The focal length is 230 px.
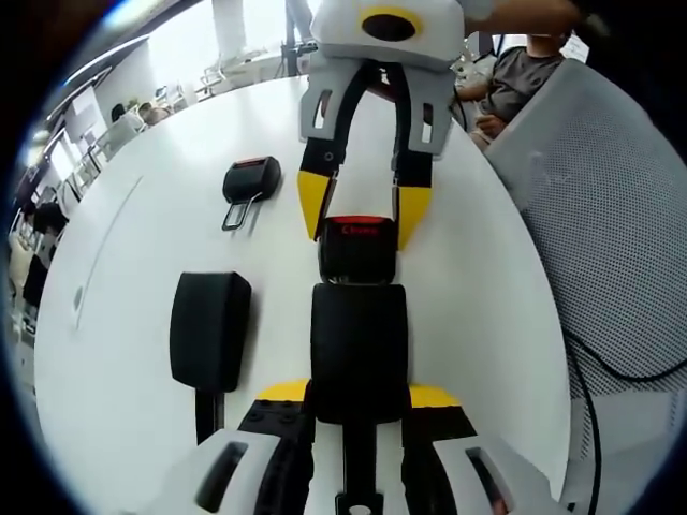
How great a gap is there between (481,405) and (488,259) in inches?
4.53

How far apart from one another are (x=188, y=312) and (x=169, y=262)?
0.091 meters

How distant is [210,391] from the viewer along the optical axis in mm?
101

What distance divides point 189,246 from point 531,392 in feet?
1.014

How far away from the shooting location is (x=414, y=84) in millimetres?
104

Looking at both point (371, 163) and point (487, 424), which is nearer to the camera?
point (487, 424)

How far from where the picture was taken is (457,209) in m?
0.189

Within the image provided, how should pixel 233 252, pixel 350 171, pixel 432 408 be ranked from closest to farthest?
pixel 432 408
pixel 233 252
pixel 350 171

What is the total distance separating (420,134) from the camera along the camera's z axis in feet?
0.400

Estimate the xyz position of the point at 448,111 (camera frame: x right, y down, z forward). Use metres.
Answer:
(0.062, -0.107, 0.111)

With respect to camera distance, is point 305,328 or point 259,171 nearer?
point 305,328

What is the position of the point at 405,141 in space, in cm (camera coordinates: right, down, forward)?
(3.3, -8.6, 12.6)

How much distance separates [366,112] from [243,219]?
0.252m

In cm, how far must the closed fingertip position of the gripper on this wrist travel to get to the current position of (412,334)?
4.5

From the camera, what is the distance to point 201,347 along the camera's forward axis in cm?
10.3

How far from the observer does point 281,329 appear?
0.448 ft

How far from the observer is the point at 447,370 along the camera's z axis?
0.127m

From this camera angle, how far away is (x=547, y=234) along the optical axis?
7.05 inches

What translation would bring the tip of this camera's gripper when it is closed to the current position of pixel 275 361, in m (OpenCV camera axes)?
(-0.052, -0.005, 0.012)

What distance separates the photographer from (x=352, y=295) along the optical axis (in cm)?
11.4

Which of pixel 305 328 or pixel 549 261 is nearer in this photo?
pixel 305 328

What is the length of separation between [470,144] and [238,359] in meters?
0.360

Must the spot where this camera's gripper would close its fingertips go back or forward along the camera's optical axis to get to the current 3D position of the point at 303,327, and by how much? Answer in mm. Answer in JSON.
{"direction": "forward", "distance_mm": 22}

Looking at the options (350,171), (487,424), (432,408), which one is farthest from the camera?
(350,171)

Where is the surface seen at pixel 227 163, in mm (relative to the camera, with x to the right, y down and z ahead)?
(-152, -133, 218)

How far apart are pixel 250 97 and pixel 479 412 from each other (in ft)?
2.014

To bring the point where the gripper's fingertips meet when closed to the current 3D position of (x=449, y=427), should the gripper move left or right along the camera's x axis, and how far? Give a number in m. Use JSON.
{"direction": "right", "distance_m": 0.030}
